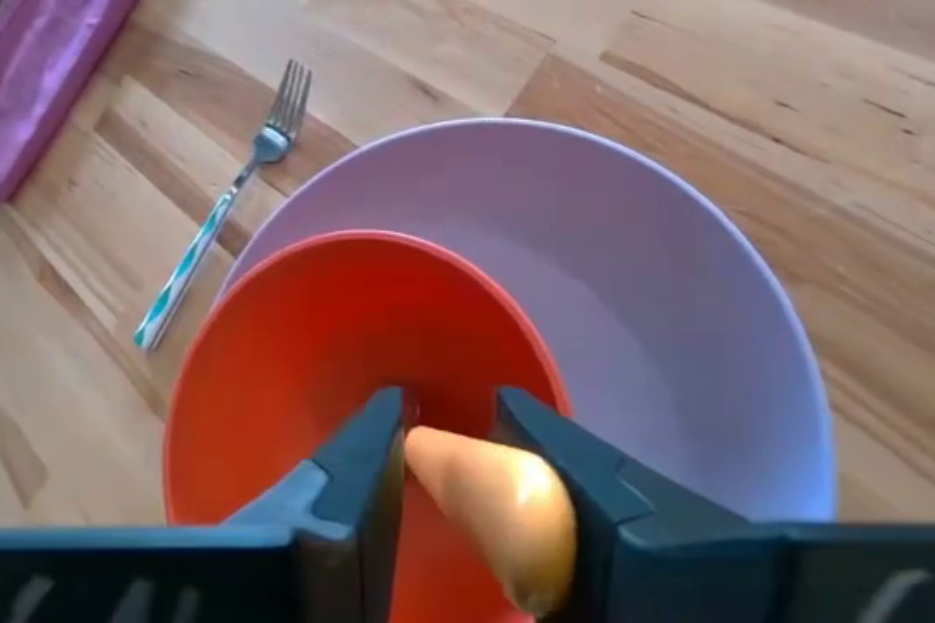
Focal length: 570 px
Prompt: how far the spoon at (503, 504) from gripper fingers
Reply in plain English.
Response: The spoon at (503, 504) sits 1.4 inches from the gripper's fingertips.

